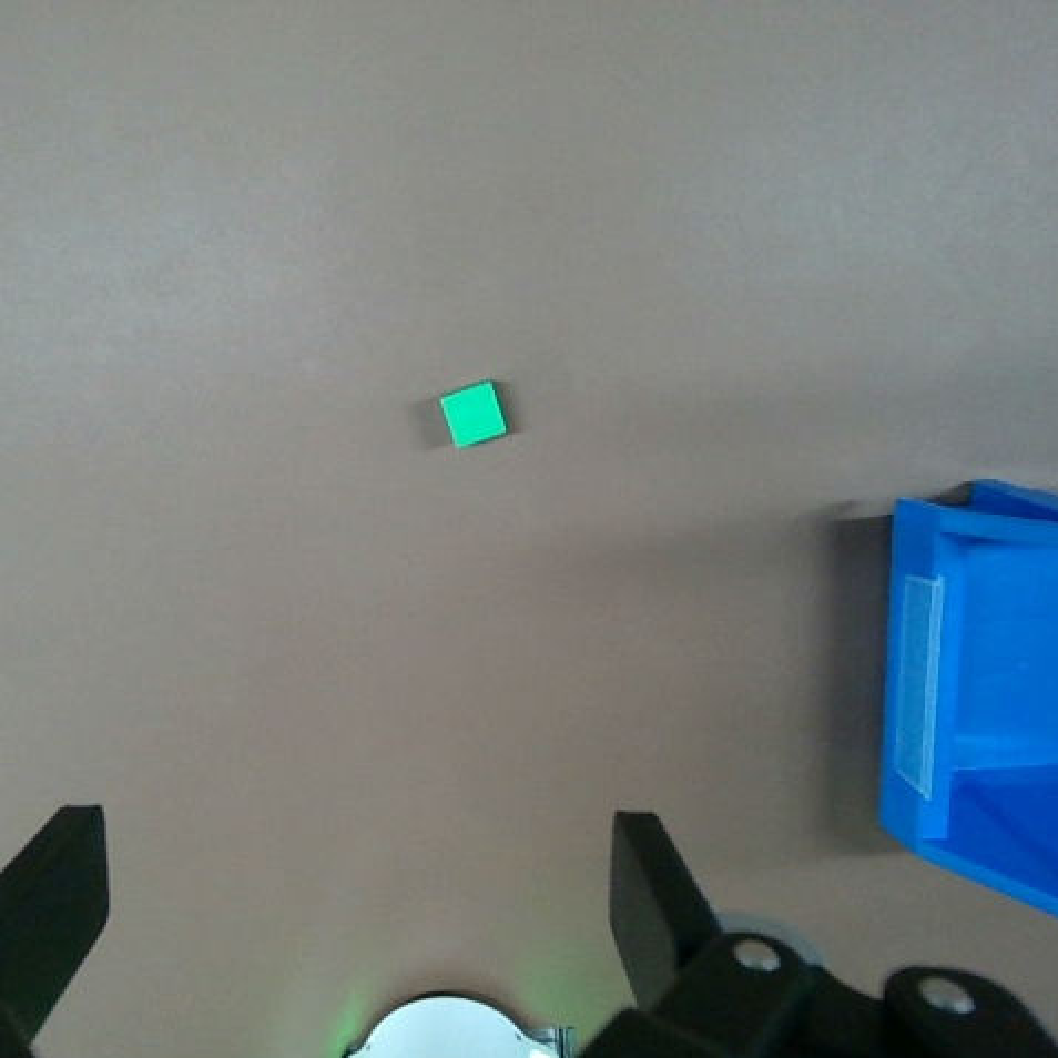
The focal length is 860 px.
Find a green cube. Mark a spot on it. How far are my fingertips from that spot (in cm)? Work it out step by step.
Where the fingertips would meet: pixel (361, 866), depth ≈ 16.4 cm
Green cube: pixel (475, 409), depth ≈ 56.6 cm
Forward = object depth - fingertip depth = 56.6 - 16.4 = 40.2 cm
Right of the fingertips ≈ 5.0 cm
Down from the fingertips ≈ -14.9 cm
Distance = √(forward² + right² + down²) = √(40.2² + 5.0² + (-14.9)²) = 43.2 cm
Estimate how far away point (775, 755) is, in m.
0.633
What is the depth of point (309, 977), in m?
0.687
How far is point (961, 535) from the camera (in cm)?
54.5
